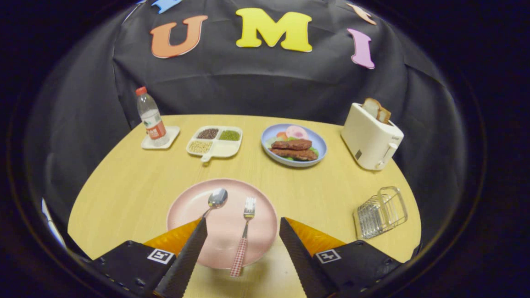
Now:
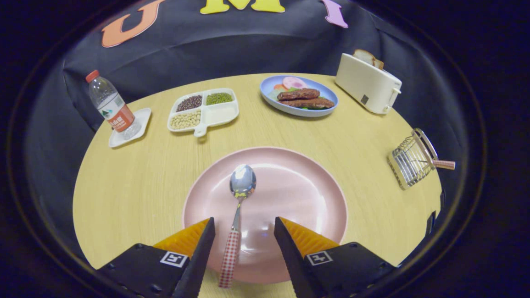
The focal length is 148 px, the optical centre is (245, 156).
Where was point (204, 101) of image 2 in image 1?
[218, 135]
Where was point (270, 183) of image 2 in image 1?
[232, 205]
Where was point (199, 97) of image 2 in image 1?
[216, 130]
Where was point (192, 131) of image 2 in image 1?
[201, 156]
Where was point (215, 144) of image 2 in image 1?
[213, 170]
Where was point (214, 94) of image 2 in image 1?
[228, 131]
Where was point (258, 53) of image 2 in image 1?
[281, 97]
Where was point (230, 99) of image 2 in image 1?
[237, 139]
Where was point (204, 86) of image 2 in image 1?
[224, 121]
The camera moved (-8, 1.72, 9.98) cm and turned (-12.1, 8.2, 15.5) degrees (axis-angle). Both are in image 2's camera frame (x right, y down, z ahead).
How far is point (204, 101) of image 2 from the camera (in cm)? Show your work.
Same point in image 1: (218, 135)
Lens distortion: too large to triangulate
Depth ≈ 32.1 cm
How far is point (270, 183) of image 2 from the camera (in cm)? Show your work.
Same point in image 1: (232, 205)
Lens distortion: too large to triangulate
Depth ≈ 20.4 cm
